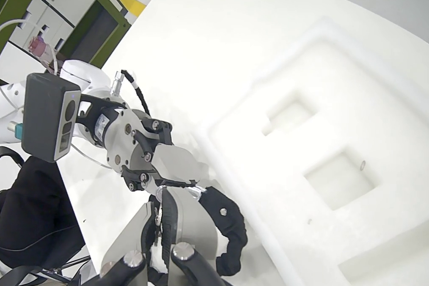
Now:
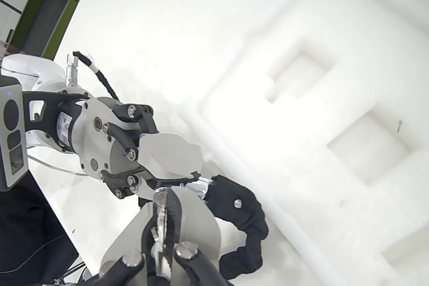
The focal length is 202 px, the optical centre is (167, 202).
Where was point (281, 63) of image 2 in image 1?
[278, 107]
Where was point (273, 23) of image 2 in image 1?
[275, 76]
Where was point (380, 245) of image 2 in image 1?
[338, 260]
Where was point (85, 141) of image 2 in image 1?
[115, 140]
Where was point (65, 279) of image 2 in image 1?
[63, 272]
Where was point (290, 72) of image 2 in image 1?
[284, 114]
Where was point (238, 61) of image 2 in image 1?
[244, 101]
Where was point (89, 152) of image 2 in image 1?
[116, 149]
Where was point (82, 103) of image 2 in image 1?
[119, 111]
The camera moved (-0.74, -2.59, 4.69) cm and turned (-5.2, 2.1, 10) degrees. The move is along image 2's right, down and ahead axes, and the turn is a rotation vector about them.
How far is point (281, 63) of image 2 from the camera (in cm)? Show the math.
Match in image 1: (278, 107)
Lens distortion: too large to triangulate
Estimated depth ≈ 18.8 cm
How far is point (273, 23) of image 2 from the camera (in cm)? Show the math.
Match in image 1: (275, 76)
Lens distortion: too large to triangulate
Estimated depth ≈ 18.0 cm
